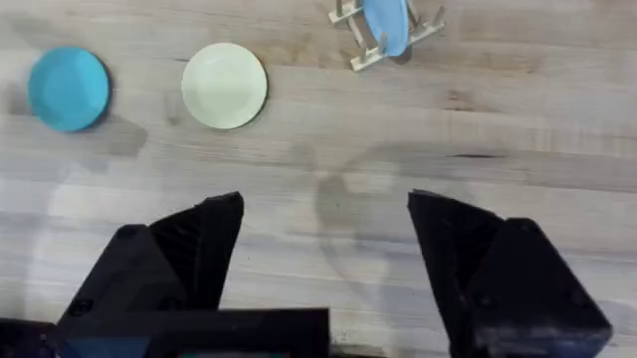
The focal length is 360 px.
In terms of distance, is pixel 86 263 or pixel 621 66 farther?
pixel 86 263

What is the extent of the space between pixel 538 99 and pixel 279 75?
34.1cm

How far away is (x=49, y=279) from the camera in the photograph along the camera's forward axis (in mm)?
511

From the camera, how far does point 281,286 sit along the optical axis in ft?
1.62

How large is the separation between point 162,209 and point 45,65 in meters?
0.26

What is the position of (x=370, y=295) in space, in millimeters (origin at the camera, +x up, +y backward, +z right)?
(-164, -487, 64)

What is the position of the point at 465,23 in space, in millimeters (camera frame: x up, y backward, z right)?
(197, -475, 186)

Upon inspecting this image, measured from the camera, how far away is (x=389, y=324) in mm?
487

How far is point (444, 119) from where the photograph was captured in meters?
0.48

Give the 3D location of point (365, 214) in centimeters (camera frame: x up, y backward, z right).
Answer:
(-5.4, -48.6, 5.7)

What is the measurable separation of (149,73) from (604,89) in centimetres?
60.1

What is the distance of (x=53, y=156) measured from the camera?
50.8 centimetres

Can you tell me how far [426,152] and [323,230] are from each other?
0.559ft

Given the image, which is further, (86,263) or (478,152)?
(86,263)

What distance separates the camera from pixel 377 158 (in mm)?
484

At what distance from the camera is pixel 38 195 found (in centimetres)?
51.0

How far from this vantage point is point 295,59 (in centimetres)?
48.7

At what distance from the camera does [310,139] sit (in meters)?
0.49

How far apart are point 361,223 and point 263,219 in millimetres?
133
